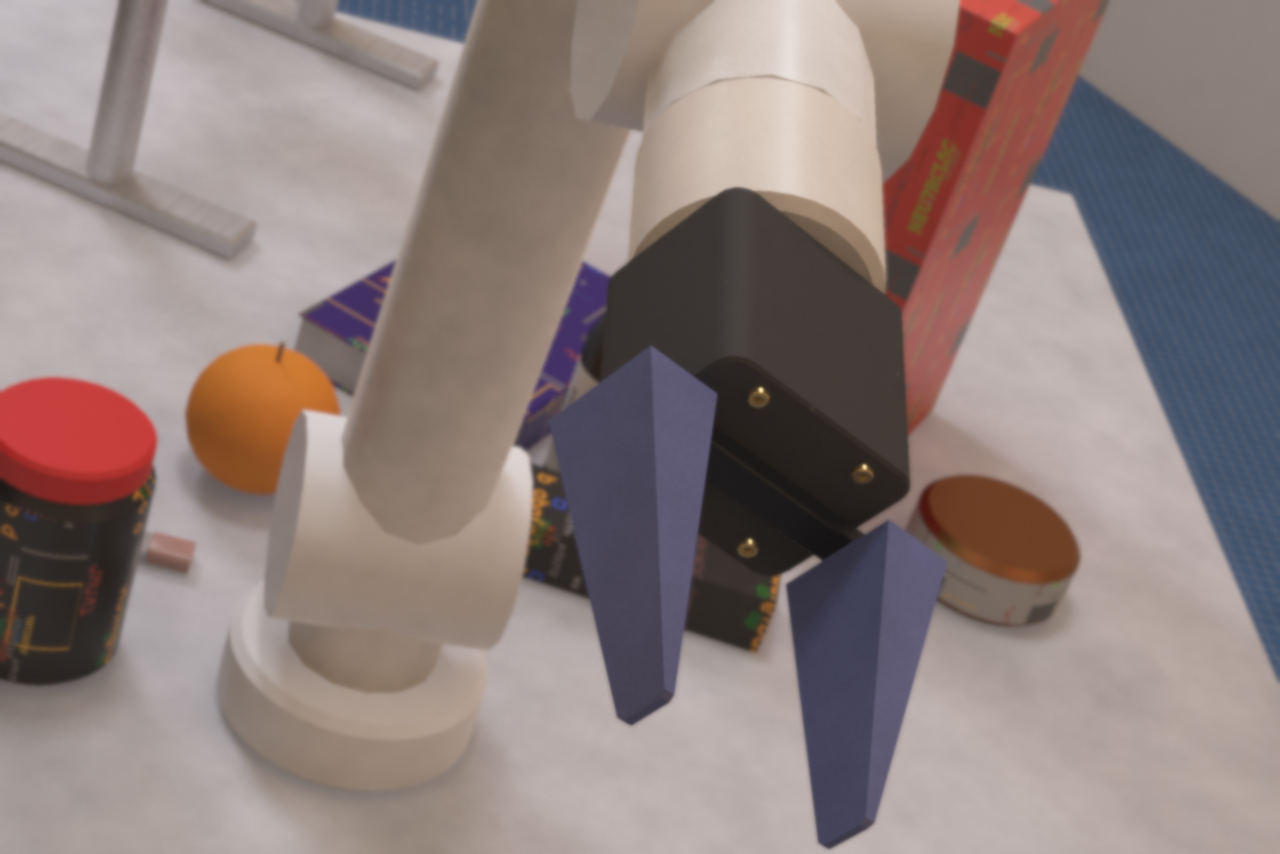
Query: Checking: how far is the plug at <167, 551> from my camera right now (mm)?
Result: 1026 mm
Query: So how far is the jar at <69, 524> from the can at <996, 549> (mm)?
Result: 471 mm
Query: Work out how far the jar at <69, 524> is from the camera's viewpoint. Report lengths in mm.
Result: 898 mm
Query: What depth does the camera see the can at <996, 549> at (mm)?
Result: 1170 mm
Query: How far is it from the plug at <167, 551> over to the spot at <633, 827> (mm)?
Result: 230 mm
